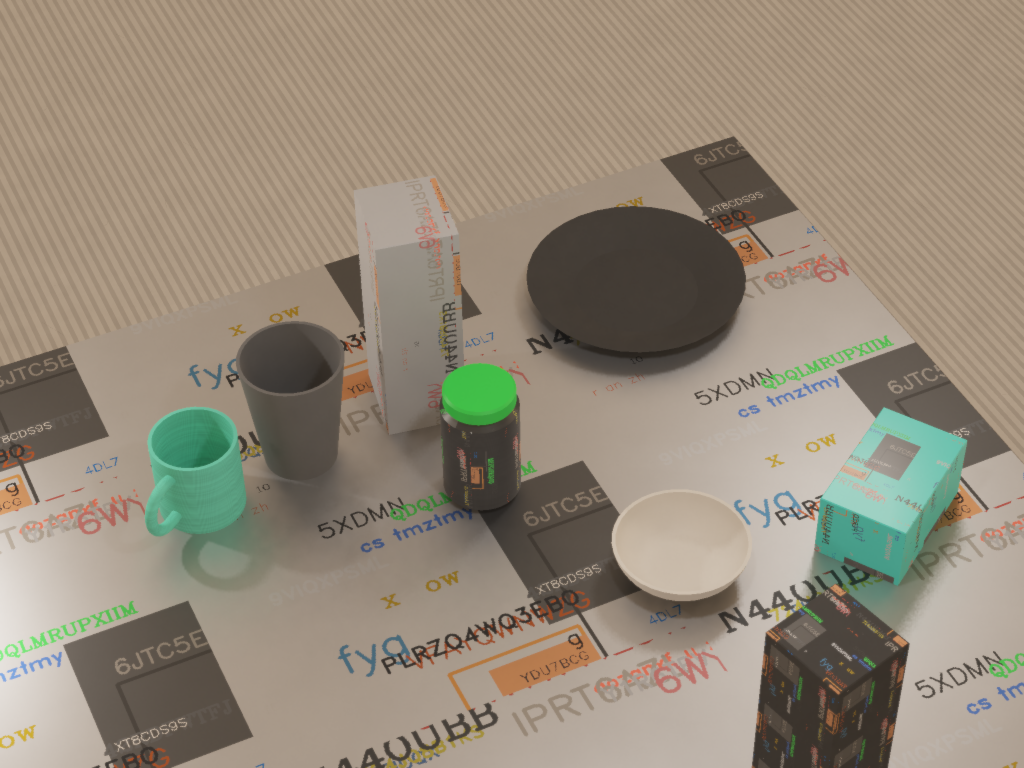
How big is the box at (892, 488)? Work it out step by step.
Actual size ≈ 13.4 cm
Opposite edges: (846, 562), (932, 427)
Apparent size = √((932 - 846)² + (562 - 427)²) = 160 px
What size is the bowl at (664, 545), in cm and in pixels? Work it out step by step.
Actual size ≈ 11.1 cm
Opposite edges: (612, 545), (751, 545)
Apparent size = 751 - 612 = 139 px
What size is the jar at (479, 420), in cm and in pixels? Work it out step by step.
Actual size ≈ 12.4 cm
Opposite edges: (478, 363), (482, 509)
Apparent size = √((482 - 478)² + (509 - 363)²) = 146 px
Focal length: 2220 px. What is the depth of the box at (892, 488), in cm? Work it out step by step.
Distance = focal length × actual size / apparent size = 2220 × 13.4 / 160 = 185.9 cm
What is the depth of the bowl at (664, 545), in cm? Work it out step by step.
Distance = focal length × actual size / apparent size = 2220 × 11.1 / 139 = 177.3 cm
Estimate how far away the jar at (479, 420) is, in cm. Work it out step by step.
Distance = focal length × actual size / apparent size = 2220 × 12.4 / 146 = 188.5 cm
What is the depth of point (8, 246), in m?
3.514
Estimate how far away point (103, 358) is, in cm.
197.8
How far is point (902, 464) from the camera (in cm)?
178.6
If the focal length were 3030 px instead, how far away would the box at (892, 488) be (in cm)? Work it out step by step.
Distance = focal length × actual size / apparent size = 3030 × 13.4 / 160 = 253.8 cm
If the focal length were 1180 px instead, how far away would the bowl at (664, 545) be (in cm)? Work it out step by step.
Distance = focal length × actual size / apparent size = 1180 × 11.1 / 139 = 94.2 cm
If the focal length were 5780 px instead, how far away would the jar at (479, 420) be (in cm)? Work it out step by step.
Distance = focal length × actual size / apparent size = 5780 × 12.4 / 146 = 490.9 cm
